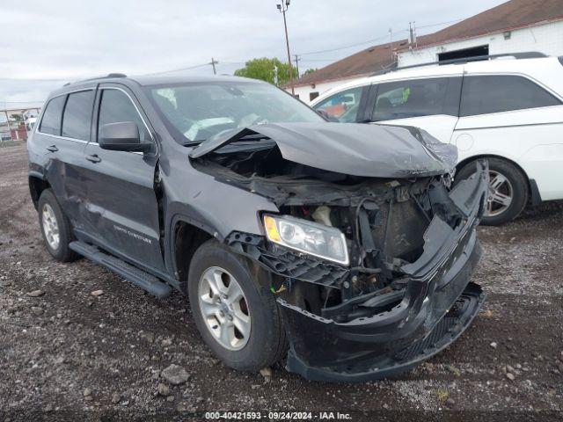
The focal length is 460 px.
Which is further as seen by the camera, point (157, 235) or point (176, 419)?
point (157, 235)

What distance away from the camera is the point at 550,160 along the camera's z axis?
5.00 m

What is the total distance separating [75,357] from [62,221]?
201 centimetres

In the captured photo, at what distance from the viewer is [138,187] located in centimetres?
330

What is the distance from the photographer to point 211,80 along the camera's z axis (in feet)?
13.3

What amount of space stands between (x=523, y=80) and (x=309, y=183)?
12.9 feet

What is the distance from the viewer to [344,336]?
7.24 ft

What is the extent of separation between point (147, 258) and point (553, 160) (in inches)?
170

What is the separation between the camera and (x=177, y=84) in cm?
377

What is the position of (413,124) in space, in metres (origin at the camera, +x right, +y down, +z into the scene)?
(1.69, -1.11, 5.93)

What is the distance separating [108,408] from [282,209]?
5.01ft

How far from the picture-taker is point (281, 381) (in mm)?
2797

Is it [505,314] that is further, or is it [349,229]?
[505,314]

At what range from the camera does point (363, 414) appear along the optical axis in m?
2.48

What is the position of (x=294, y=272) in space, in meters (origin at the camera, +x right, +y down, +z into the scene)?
(0.06, 0.30, 2.27)

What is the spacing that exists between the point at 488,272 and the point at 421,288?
94.7 inches

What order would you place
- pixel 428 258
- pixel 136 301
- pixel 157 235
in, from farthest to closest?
pixel 136 301 > pixel 157 235 > pixel 428 258

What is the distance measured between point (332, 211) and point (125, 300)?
2.40 meters

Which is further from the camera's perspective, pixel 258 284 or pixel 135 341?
pixel 135 341

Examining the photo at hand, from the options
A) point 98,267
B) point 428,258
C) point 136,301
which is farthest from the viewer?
point 98,267

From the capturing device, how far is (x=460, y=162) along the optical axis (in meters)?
5.58

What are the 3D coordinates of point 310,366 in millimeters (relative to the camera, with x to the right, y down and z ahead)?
(150, 791, 2354)

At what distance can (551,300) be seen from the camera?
359cm
